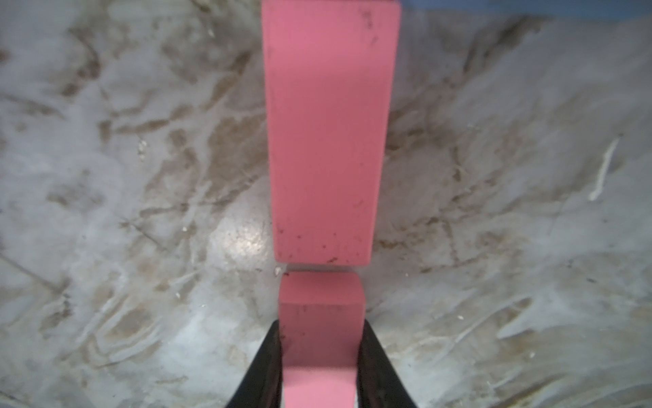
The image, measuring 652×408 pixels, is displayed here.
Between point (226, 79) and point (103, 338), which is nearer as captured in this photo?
point (226, 79)

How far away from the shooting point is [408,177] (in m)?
0.073

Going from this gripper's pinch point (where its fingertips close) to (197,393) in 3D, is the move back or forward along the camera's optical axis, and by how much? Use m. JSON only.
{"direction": "forward", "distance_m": 0.022}

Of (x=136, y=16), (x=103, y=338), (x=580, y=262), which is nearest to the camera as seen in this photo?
(x=136, y=16)

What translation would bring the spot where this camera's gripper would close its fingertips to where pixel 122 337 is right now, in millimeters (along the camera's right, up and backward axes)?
(-91, -7, -9)

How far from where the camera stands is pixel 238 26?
6.0 cm

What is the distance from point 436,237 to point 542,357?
0.259 ft

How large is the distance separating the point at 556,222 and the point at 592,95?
0.121ft

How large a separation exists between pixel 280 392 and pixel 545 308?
0.107 meters

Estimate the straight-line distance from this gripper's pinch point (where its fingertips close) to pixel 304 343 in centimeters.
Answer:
1.9

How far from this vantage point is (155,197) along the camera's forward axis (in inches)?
3.09

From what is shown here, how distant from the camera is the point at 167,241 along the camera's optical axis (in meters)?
0.085

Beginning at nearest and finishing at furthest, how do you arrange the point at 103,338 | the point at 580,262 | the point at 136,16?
1. the point at 136,16
2. the point at 580,262
3. the point at 103,338

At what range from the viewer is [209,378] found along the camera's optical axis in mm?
112

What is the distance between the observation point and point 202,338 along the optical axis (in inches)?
4.03

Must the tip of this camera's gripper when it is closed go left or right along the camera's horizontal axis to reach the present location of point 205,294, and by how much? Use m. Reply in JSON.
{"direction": "left", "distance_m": 0.048}

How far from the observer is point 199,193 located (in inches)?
3.05

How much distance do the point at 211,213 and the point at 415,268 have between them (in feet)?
0.250

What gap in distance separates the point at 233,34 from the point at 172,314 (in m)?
0.102

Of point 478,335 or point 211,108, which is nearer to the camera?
point 211,108

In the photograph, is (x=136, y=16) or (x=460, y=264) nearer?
(x=136, y=16)

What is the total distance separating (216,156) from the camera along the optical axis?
73 mm

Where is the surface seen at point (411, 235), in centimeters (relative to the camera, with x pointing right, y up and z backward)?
(3.2, -1.1, -8.1)

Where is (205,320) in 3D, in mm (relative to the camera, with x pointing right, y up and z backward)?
(-50, -47, -98)

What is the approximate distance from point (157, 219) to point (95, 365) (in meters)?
0.091

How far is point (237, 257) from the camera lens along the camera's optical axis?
0.283ft

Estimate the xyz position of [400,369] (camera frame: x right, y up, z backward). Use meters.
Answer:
(0.036, -0.072, -0.106)
